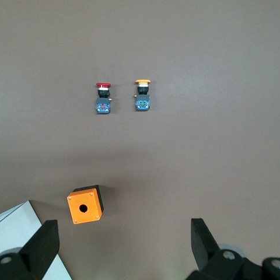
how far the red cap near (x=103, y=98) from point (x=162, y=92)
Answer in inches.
6.2
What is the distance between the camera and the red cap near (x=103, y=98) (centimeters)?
58.4
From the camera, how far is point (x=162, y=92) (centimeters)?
60.6
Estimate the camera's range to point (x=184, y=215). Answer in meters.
0.645
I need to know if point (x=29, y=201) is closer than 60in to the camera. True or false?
true
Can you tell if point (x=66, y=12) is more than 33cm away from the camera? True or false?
true
